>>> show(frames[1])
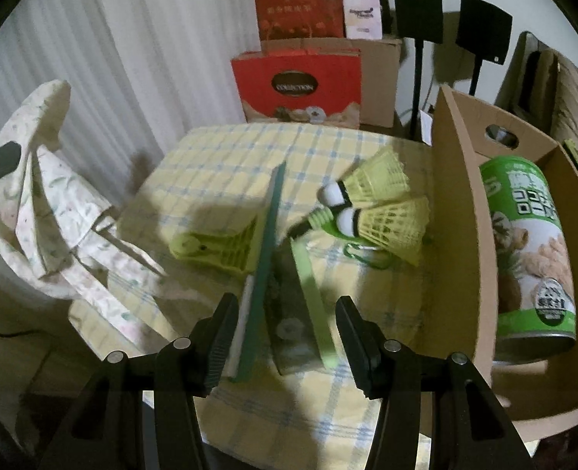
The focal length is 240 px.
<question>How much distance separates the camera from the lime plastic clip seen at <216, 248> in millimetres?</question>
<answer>221 millimeters</answer>
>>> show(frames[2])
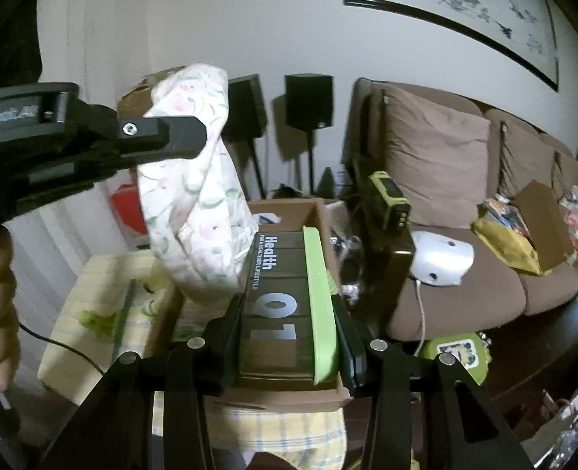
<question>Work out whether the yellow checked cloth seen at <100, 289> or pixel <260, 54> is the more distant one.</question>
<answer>Pixel <260, 54></answer>
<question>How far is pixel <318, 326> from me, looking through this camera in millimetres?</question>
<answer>87 millimeters</answer>
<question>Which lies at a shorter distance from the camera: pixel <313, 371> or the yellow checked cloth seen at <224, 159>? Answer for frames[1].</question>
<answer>Pixel <313, 371></answer>
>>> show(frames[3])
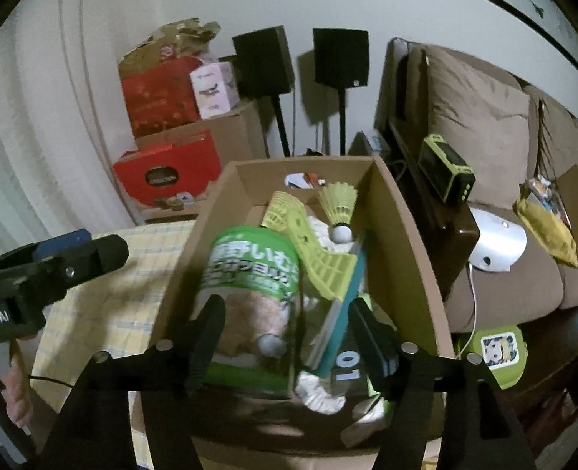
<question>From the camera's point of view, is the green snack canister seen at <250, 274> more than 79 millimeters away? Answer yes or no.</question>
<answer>Yes</answer>
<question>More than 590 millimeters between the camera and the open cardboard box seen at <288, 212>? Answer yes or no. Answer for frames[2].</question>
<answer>No</answer>
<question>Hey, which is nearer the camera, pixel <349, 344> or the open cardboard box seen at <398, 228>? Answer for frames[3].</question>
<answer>Pixel <349, 344></answer>
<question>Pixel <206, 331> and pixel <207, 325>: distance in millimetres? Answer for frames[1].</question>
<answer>3 millimeters</answer>
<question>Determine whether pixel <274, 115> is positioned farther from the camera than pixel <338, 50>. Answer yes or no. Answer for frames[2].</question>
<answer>Yes</answer>
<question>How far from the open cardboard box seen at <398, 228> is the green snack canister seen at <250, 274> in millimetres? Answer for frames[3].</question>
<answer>163 millimeters</answer>
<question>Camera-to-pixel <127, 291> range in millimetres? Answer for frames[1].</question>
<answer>191 millimeters</answer>
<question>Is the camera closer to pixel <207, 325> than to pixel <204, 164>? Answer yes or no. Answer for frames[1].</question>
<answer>Yes</answer>
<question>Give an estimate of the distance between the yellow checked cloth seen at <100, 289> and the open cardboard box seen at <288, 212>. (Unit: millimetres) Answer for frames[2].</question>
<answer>472 millimeters</answer>
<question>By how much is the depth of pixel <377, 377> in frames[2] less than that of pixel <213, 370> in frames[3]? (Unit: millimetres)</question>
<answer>70 millimeters</answer>
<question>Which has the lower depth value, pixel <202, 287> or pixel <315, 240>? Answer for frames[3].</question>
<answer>Pixel <202, 287></answer>
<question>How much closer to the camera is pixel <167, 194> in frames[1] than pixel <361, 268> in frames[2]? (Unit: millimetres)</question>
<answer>301 millimeters</answer>
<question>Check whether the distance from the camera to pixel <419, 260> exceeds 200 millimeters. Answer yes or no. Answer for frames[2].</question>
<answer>Yes</answer>
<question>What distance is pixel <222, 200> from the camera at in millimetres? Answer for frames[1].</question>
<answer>259 millimeters</answer>
